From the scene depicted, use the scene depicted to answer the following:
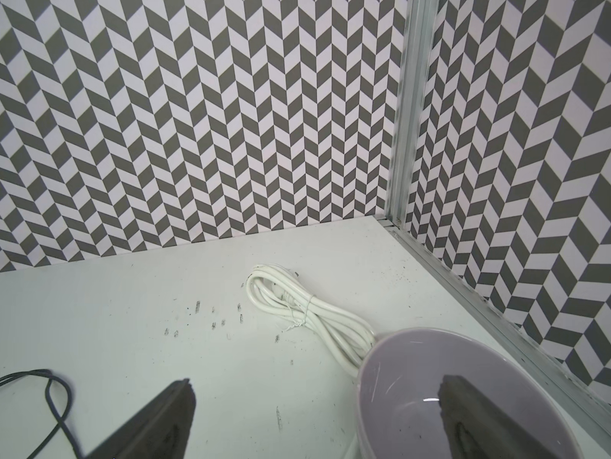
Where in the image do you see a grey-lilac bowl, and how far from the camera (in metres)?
(402, 378), 0.192 metres

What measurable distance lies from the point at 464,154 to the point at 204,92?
392 mm

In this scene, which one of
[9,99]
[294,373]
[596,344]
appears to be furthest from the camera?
[9,99]

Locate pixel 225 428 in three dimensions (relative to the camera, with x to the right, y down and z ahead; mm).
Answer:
(-65, 151, 200)

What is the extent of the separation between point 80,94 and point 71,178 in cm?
11.5

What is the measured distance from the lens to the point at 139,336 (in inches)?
10.89

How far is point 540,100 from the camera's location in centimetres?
28.4

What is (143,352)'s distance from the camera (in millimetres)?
259

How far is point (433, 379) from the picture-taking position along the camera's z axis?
0.639 ft

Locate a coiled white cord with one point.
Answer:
(295, 305)

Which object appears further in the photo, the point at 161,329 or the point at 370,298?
the point at 370,298

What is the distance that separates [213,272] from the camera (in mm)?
386

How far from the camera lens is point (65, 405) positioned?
0.215 metres

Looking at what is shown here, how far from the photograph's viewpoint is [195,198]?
1.452 ft

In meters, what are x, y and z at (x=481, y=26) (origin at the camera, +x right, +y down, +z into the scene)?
(0.216, -0.233, 0.333)

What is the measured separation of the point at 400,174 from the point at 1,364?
612 millimetres

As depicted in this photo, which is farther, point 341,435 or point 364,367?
point 341,435

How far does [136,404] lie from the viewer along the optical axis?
21.5cm

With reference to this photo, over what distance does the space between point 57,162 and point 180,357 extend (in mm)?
337
